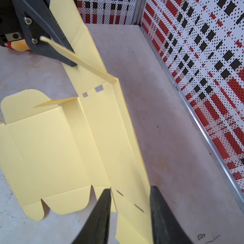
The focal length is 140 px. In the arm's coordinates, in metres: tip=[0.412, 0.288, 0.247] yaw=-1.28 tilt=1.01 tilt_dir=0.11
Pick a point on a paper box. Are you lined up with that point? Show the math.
Paper box: pixel (49, 148)
Going straight down, the gripper lands at: (97, 200)
Offset right in the image ≈ -0.091 m
Offset up in the image ≈ 0.068 m
Image right, in the arm's axes = (cos(yaw), sin(yaw)) = (cos(-1.28), sin(-1.28)) = (0.287, -0.958)
Image up, in the arm's axes = (-sin(yaw), cos(yaw)) = (0.958, 0.287)
Move = offset right · image right + offset up · image up = -0.091 · (0.287, -0.958) + 0.068 · (0.958, 0.287) = (0.039, 0.107) m
Target = tip + move = (0.412, 0.288) + (0.039, 0.107) = (0.451, 0.395) m
Distance to move = √(0.039² + 0.107²) = 0.114 m
Lined up (within 0.02 m)? 0.114 ≥ 0.02, so no
